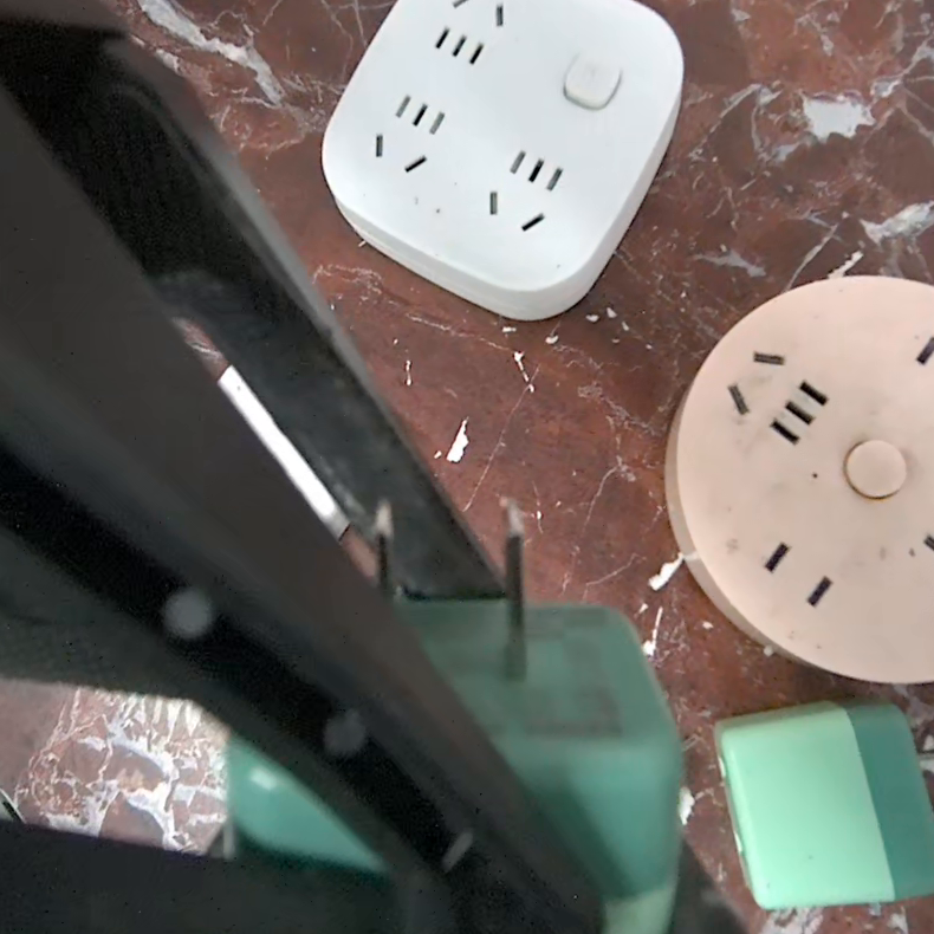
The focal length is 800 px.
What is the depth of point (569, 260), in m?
0.236
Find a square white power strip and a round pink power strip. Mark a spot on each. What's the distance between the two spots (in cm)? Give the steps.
Square white power strip: at (511, 99), depth ≈ 24.9 cm
Round pink power strip: at (874, 454), depth ≈ 21.0 cm
Difference across the image ≈ 13.6 cm
Depth difference = 24.9 - 21.0 = 3.9 cm
Distance = √(difference across the image² + depth difference²) = √(13.6² + 3.9²) = 14.1 cm
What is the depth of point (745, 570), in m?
0.211
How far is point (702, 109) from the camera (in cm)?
26.9
